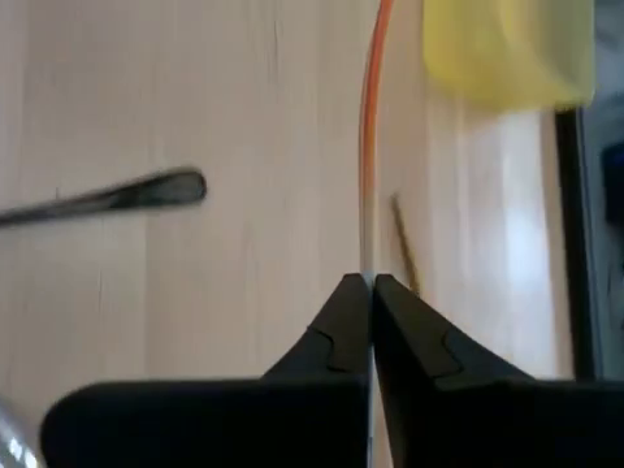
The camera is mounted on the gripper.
Between the spot at (60, 64) and the thin shaft seen at (364, 260), the one that comes first in depth is the spot at (60, 64).
Between the spot at (620, 174) and the spot at (545, 72), the one that comes first in depth is the spot at (545, 72).
Between the spot at (557, 72) and the spot at (3, 423), the one that comes first in depth is the spot at (3, 423).
The estimated depth of the spot at (233, 152) from the camera is 0.21 meters.
Straight-line distance, the thin shaft seen at (364, 260) to the spot at (620, 174): 2.79 meters.
The spot at (261, 299) is at a depth of 0.22 meters.
The segment joining the spot at (557, 72) and the spot at (233, 152) has a length of 0.28 meters.
